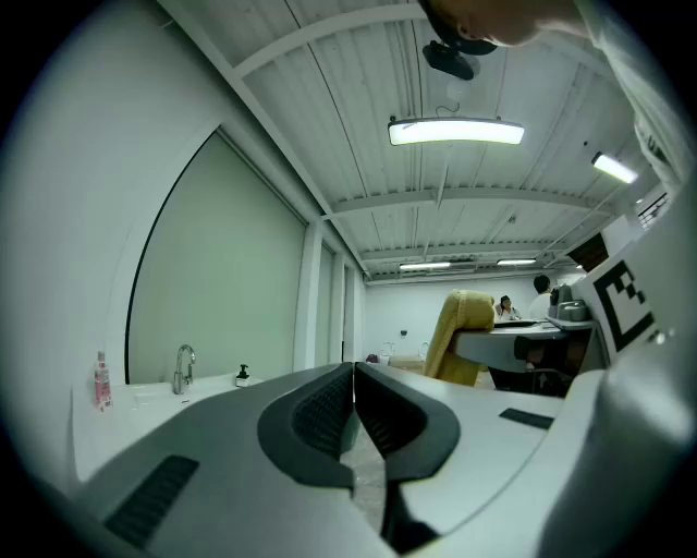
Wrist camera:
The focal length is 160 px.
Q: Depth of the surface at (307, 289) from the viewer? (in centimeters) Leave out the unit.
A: 205.1
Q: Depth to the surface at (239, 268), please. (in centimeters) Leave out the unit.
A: 123.9
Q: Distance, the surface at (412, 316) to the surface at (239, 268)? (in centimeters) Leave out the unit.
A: 419.2
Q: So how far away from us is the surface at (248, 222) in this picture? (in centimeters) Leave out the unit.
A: 136.1
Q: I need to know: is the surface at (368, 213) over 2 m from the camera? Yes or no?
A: Yes.
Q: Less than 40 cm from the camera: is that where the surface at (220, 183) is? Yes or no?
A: No.
